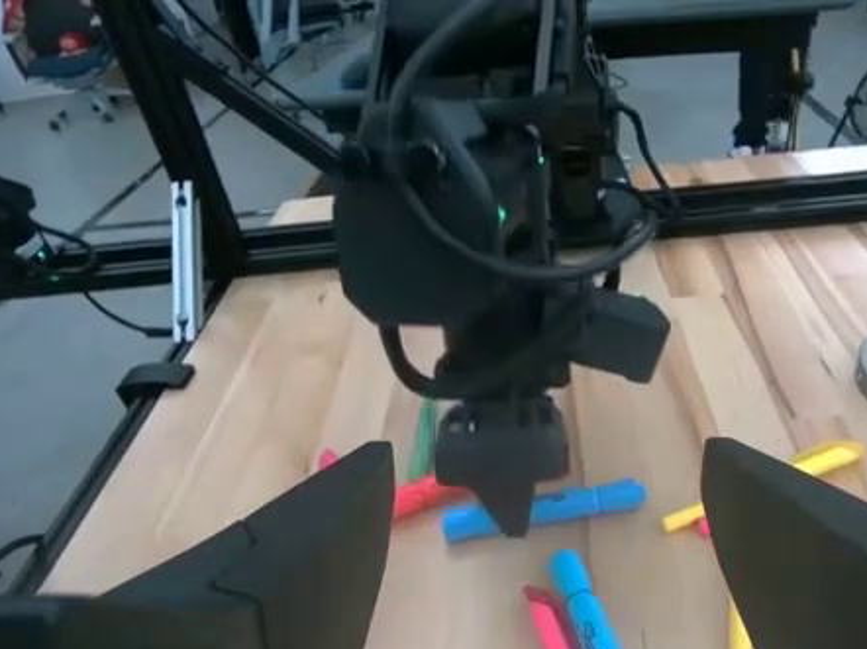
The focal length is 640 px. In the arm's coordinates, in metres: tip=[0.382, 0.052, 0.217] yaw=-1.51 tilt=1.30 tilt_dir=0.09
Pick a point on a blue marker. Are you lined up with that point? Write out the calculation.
Blue marker: at (573, 502)
Spot straight below the gripper: below the image
Offset right in the image: about 0.015 m
Offset up in the image: about 0.172 m
Image right, in the arm's axes = (cos(yaw), sin(yaw)) = (cos(-1.51), sin(-1.51)) = (0.061, -0.998)
Image up, in the arm's axes = (-sin(yaw), cos(yaw)) = (0.998, 0.061)
Move = offset right * image right + offset up * image up = 0.015 * (0.061, -0.998) + 0.172 * (0.998, 0.061) = (0.173, -0.004) m
New position = tip + move = (0.382, 0.052) + (0.173, -0.004) = (0.555, 0.048) m
Length of the move = sqrt(0.173^2 + (-0.004)^2) = 0.173 m
Lined up (within 0.02 m)? 0.173 >= 0.02, so no
